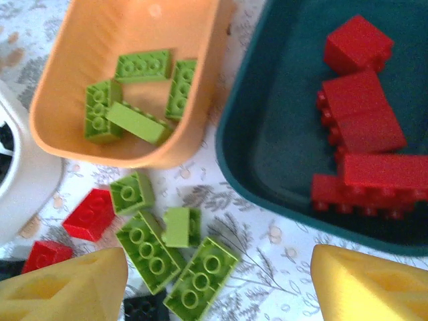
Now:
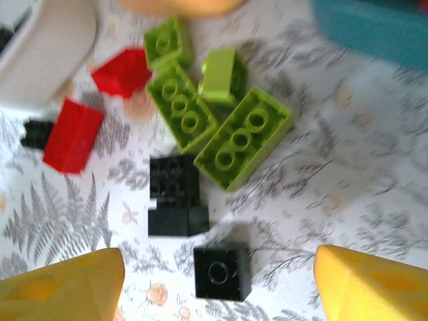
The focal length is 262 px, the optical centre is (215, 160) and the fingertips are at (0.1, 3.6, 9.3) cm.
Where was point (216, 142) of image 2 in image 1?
[181, 284]
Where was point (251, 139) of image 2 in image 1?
[210, 280]
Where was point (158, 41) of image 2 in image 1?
[123, 193]
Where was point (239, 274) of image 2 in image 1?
out of view
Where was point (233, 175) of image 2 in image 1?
[198, 313]
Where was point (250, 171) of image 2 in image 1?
[212, 304]
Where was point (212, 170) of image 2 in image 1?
[180, 310]
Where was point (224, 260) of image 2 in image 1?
out of view
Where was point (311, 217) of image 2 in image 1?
out of view
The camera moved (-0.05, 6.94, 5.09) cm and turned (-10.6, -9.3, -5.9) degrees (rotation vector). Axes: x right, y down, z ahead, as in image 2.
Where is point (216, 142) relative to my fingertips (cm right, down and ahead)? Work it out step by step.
In image 1: (181, 284)
Lens distortion: small
Without the rotation = (181, 284) rotated by (10.6, 9.3, 5.9) degrees = (215, 226)
Disparity in y = 226 - 142 = 84 px
Pixels from centre = 226 - 160 = 66 px
Depth = (focal length · move down - pixels from centre · move ahead) / disparity = (262 · 6.94 - 66 · 5.09) / 84 = (1818.28 - 335.94) / 84 = 1482.34 / 84 = 17.6 cm
Right of the camera = (x - centre x) · depth / focal length = (216 - 215) · 17.6 / 262 = 0.1 cm
Down from the camera = (y - centre y) · depth / focal length = (142 - 160) · 17.6 / 262 = -1.2 cm
Offset = (right, down, depth) - fingertips = (0.1, -1.2, 17.6) - (0.1, 3.6, 9.3) = (0.0, -4.8, 8.3) cm
Would the fingertips close on that exact spot? no
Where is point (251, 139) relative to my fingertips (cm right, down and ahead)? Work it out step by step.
In image 1: (210, 280)
Lens distortion: small
Without the rotation = (210, 280) rotated by (10.6, 9.3, 5.9) degrees = (243, 227)
Disparity in y = 227 - 139 = 88 px
Pixels from centre = 227 - 160 = 67 px
Depth = (focal length · move down - pixels from centre · move ahead) / disparity = (262 · 6.94 - 67 · 5.09) / 88 = (1818.28 - 341.03) / 88 = 1477.25 / 88 = 16.8 cm
Right of the camera = (x - centre x) · depth / focal length = (251 - 215) · 16.8 / 262 = 2.3 cm
Down from the camera = (y - centre y) · depth / focal length = (139 - 160) · 16.8 / 262 = -1.3 cm
Offset = (right, down, depth) - fingertips = (2.3, -1.3, 16.8) - (0.1, 3.6, 9.3) = (2.2, -4.9, 7.5) cm
Would the fingertips close on that exact spot? no
